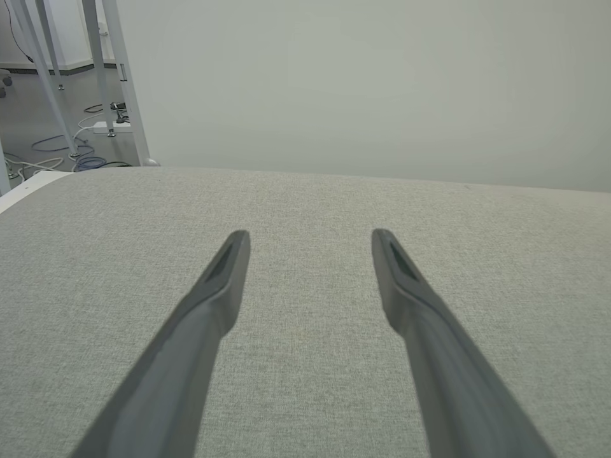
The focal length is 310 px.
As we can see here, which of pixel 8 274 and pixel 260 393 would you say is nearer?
pixel 260 393

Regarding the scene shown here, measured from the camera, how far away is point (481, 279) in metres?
0.296

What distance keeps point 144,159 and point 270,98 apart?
1.171 feet

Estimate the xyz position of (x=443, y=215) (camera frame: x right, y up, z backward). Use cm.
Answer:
(17.1, 1.7, -38.5)

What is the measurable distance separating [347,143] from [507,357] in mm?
542

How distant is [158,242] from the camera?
314 millimetres

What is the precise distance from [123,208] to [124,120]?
1597 millimetres

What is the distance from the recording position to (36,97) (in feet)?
6.637

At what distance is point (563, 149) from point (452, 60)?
0.333 metres

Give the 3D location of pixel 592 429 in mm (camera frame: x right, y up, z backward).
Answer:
(190, -133, -199)

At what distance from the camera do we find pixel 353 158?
2.326 ft

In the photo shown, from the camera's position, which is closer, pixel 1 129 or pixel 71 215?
pixel 71 215

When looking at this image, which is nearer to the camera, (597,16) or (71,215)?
(71,215)

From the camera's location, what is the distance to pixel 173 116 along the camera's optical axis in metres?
0.678

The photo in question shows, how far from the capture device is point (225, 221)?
34.7 centimetres

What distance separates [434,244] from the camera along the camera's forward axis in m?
0.334

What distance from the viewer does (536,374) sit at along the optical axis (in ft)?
0.739

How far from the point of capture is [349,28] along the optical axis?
55.1 centimetres

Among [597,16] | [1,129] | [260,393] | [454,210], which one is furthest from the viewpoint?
[1,129]

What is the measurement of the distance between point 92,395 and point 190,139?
2.029ft

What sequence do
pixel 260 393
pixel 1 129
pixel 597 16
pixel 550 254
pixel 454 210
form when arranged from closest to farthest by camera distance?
pixel 260 393 < pixel 550 254 < pixel 454 210 < pixel 597 16 < pixel 1 129

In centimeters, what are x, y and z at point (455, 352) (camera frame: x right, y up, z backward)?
(3.1, -2.6, -6.5)
